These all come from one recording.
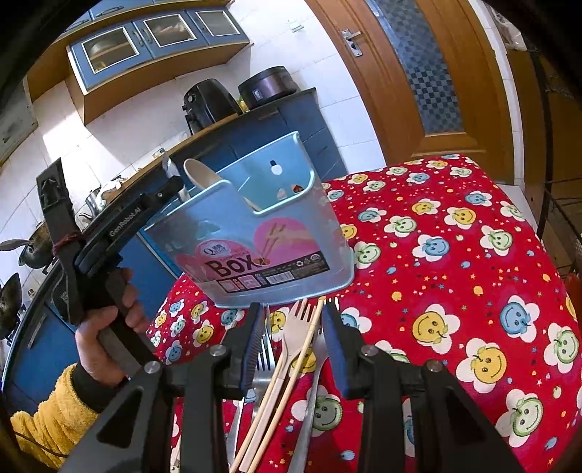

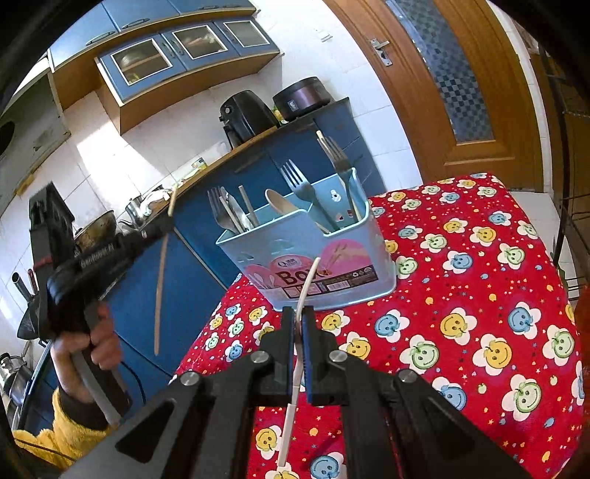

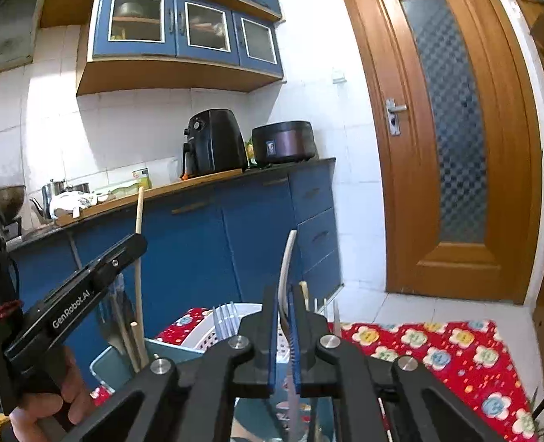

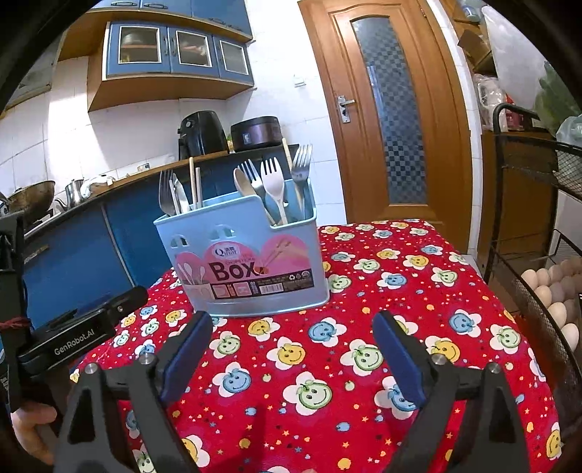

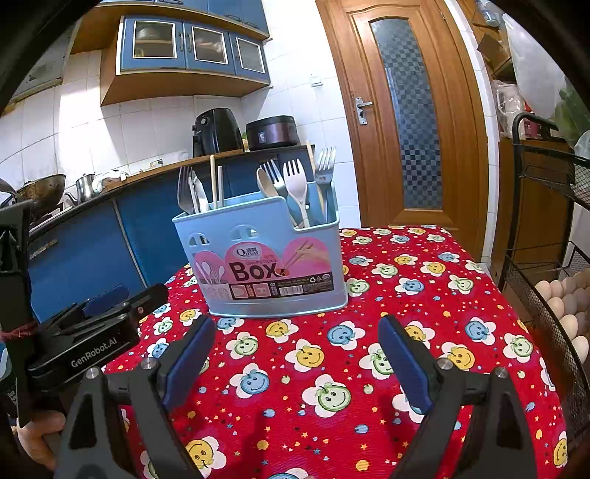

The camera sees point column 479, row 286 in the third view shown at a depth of 954 mm.
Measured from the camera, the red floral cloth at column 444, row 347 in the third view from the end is 254 mm away.
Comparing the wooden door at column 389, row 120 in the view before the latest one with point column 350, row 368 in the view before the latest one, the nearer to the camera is point column 350, row 368 in the view before the latest one.
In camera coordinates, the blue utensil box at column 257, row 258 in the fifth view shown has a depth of 237 mm.
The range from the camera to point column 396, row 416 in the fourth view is 117 mm.
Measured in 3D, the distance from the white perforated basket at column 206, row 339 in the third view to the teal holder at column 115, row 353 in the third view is 128 mm.
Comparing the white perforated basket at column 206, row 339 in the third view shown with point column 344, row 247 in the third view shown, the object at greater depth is point column 344, row 247 in the third view shown.
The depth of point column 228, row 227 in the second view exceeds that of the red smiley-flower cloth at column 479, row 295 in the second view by 139 mm.
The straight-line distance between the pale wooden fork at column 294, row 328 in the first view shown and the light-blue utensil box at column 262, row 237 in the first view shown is 85 mm.
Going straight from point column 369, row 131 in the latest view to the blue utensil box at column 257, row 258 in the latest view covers 1294 mm.
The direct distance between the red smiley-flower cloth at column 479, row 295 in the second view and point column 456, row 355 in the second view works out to 71 mm.
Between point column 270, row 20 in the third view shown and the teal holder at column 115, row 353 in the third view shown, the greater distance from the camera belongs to point column 270, row 20 in the third view shown.
